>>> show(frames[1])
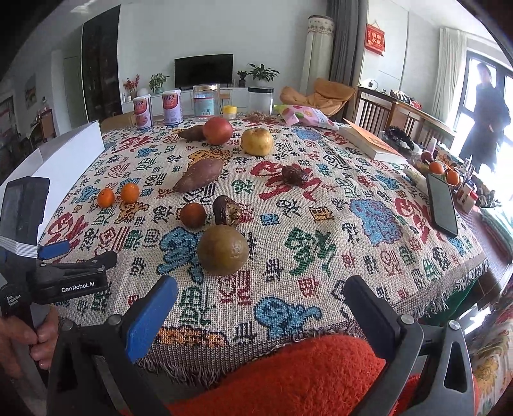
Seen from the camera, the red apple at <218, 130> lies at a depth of 15.3 in.
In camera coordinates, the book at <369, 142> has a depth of 18.4 in.
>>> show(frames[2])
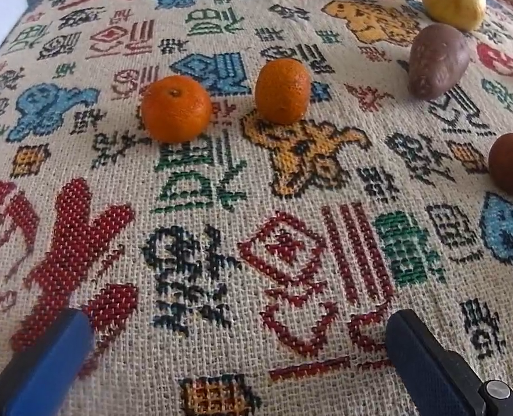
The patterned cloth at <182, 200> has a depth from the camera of 5.6 in.
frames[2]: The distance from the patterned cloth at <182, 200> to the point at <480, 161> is 6.2 in.
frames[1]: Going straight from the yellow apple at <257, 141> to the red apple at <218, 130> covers 3.9 in.
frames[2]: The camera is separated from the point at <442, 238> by 5.3 in.
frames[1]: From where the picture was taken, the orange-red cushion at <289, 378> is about 3.8 in away.
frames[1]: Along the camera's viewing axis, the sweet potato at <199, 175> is 11.0 in out.
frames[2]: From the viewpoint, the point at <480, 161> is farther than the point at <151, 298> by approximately 2.0 in.
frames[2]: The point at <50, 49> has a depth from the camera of 9.1 in.
